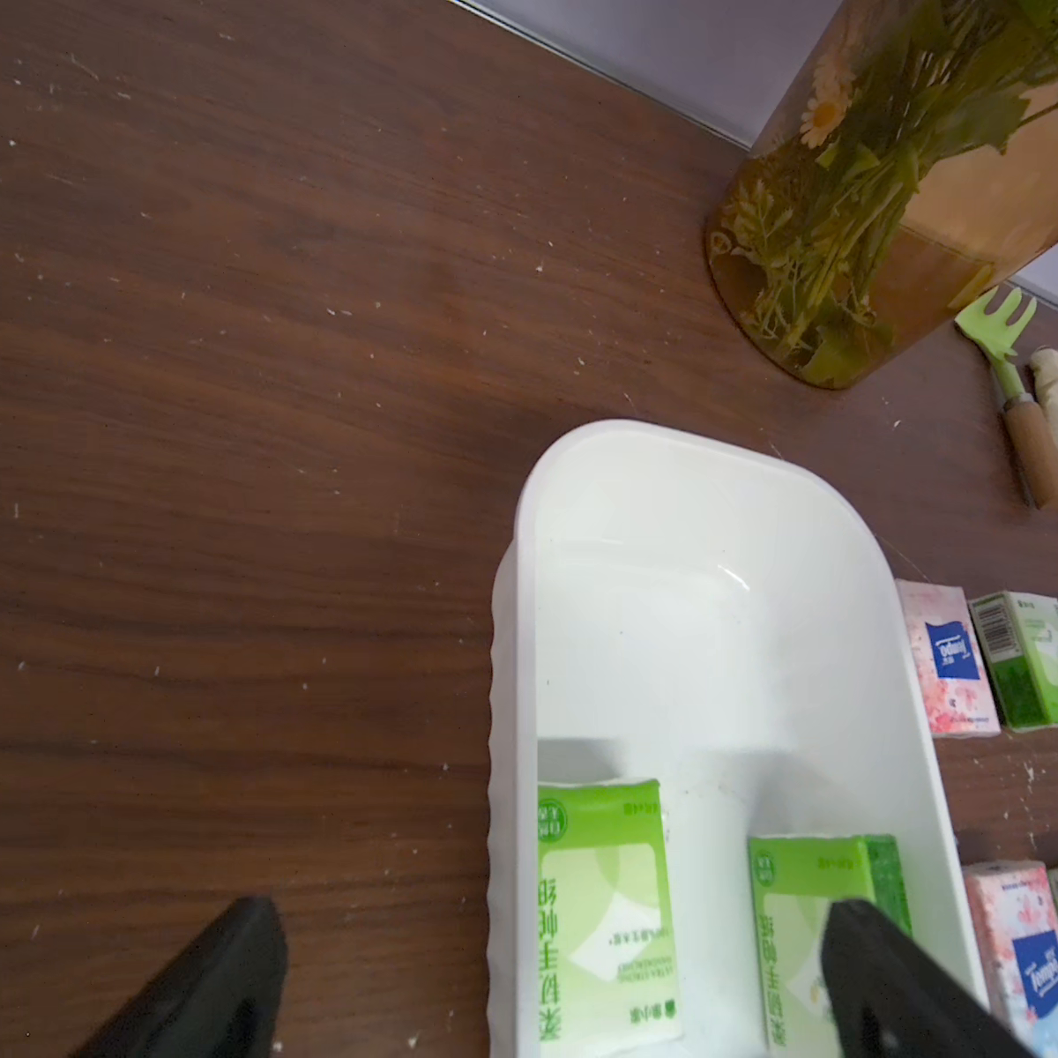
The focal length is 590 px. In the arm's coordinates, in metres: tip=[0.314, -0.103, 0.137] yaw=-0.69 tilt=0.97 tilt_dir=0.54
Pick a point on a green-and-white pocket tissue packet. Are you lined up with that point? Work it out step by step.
Green-and-white pocket tissue packet: at (604, 894)
Going straight down, the gripper lands at: (408, 884)
Error right in the picture ≈ 0.055 m
Error up in the picture ≈ -0.002 m
Picture right, in the arm's axes = (cos(yaw), sin(yaw)) = (cos(-0.69), sin(-0.69)) = (0.771, -0.637)
Picture up, in the arm's axes = (-sin(yaw), cos(yaw)) = (0.637, 0.771)
Move = error right × picture right + error up × picture up = 0.055 × (0.771, -0.637) + (-0.002) × (0.637, 0.771) = (0.041, -0.037) m
Target = tip + move = (0.314, -0.103) + (0.041, -0.037) = (0.355, -0.140) m
Distance to move = √(0.041² + (-0.037)²) = 0.055 m
Lined up (within 0.02 m)? 0.055 ≥ 0.02, so no
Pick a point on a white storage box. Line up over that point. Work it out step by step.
White storage box: at (698, 655)
Going straight down, the gripper lands at: (408, 884)
Error right in the picture ≈ 0.120 m
Error up in the picture ≈ 0.086 m
Picture right, in the arm's axes = (cos(yaw), sin(yaw)) = (cos(-0.69), sin(-0.69)) = (0.771, -0.637)
Picture up, in the arm's axes = (-sin(yaw), cos(yaw)) = (0.637, 0.771)
Move = error right × picture right + error up × picture up = 0.120 × (0.771, -0.637) + 0.086 × (0.637, 0.771) = (0.147, -0.010) m
Target = tip + move = (0.314, -0.103) + (0.147, -0.010) = (0.461, -0.113) m
Distance to move = √(0.147² + (-0.010)²) = 0.147 m
Lined up already (within 0.02 m)? 0.147 ≥ 0.02, so no
